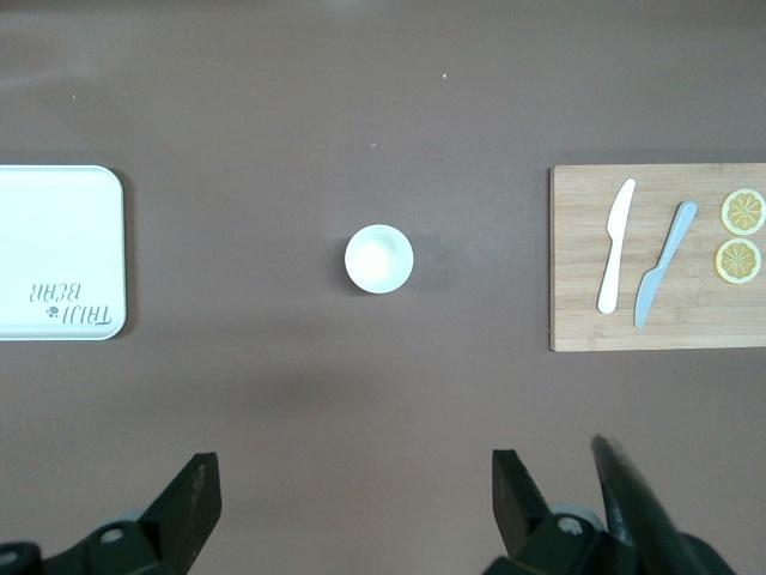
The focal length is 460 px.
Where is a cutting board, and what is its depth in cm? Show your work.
Pixel: (700, 310)
Endpoints: (658, 164), (658, 349)
Size in the image = 349 − 164 = 185 px
True size ≈ 23.8 cm
Distance = focal length × true size ÷ size in the image = 460 × 23.8 ÷ 185 = 59.2 cm
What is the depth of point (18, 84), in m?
0.581
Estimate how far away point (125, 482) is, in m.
0.605
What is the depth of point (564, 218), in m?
0.589
